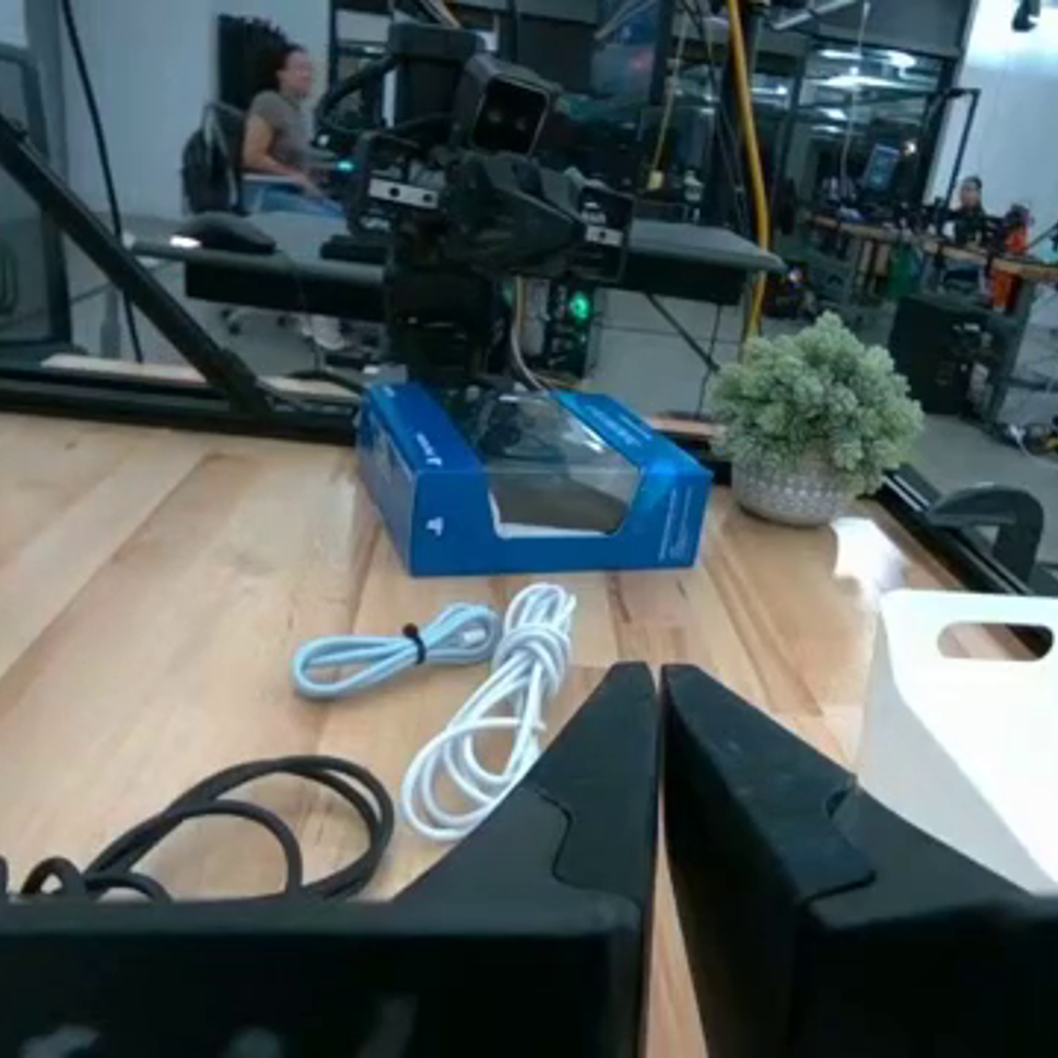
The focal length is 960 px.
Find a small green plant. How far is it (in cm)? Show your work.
Position in the image: (821, 412)
Endpoints: (732, 465), (894, 370)
Size in the image = sqrt((894 - 732)^2 + (465 - 370)^2) = 188 px
True size ≈ 12.6 cm
Distance = focal length * true size / size in the image = 960 * 12.6 / 188 = 64.3 cm
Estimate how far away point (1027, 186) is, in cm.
492.2
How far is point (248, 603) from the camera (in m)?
0.49
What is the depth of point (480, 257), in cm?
55.0
